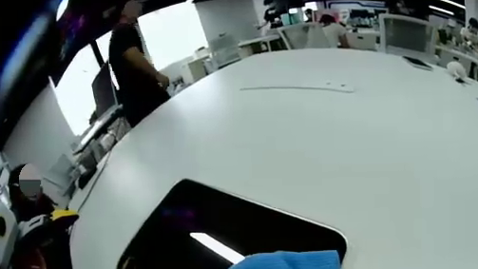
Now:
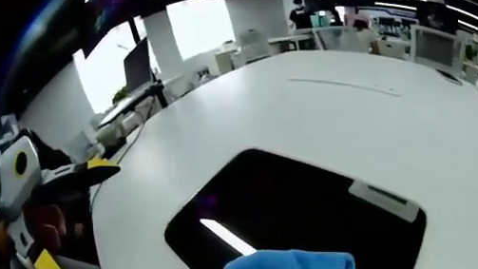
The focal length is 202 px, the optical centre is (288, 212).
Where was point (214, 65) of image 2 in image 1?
[187, 73]
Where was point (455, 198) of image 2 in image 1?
[405, 210]
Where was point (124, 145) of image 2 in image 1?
[95, 172]
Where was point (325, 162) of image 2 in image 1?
[253, 185]
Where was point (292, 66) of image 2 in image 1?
[250, 71]
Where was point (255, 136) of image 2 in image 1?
[195, 161]
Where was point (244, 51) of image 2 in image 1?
[215, 57]
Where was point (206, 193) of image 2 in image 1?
[149, 228]
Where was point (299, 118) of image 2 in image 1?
[240, 134]
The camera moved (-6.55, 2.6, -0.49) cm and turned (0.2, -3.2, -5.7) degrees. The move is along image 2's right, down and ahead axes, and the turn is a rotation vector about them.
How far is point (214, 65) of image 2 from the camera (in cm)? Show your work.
In image 1: (187, 73)
Lens distortion: too large to triangulate
Estimated depth ~ 357.7 cm
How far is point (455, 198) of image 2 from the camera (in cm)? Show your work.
In image 1: (405, 210)
Lens distortion: too large to triangulate
Estimated depth ~ 16.5 cm
